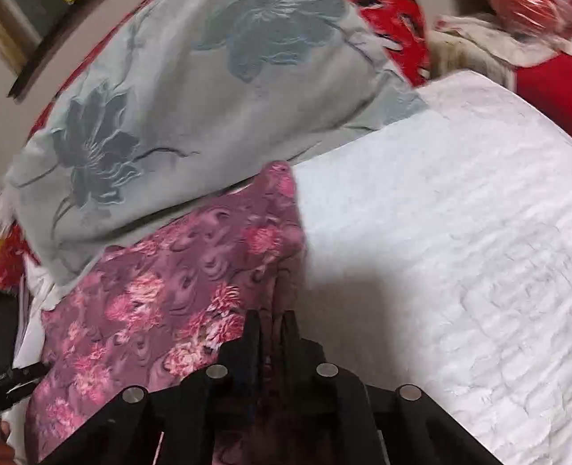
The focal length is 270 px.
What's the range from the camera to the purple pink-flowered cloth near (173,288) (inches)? Close to 6.8 inches.
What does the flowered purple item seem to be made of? Soft woven fabric
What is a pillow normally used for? Resting the head on
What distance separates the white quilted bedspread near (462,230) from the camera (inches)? 5.9 inches or so.
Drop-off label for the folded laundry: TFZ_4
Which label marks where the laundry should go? The laundry should go to TFZ_4.
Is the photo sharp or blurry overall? Blurry
